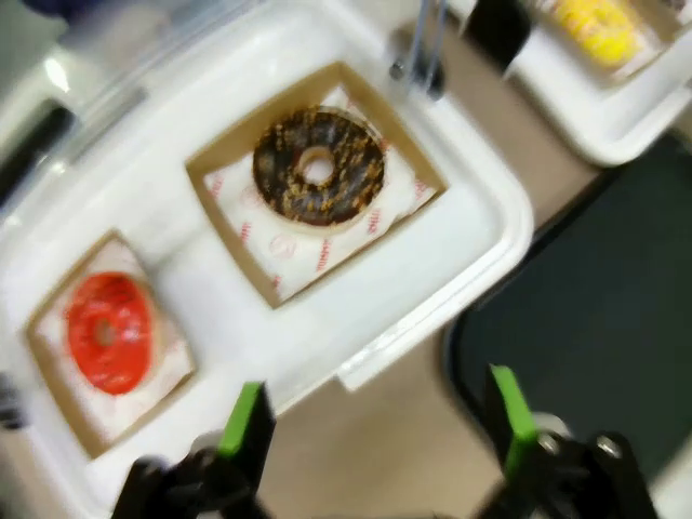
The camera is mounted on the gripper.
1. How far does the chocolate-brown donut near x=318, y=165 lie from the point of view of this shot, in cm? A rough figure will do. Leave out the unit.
26
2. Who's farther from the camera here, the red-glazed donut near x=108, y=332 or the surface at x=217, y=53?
surface at x=217, y=53
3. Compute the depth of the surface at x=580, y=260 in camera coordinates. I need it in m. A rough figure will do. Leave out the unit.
0.27
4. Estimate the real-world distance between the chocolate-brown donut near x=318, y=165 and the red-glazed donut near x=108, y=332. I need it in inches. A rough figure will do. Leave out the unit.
8
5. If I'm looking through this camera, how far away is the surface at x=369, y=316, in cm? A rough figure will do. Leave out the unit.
27
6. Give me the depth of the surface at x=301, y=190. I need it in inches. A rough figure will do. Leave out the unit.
10
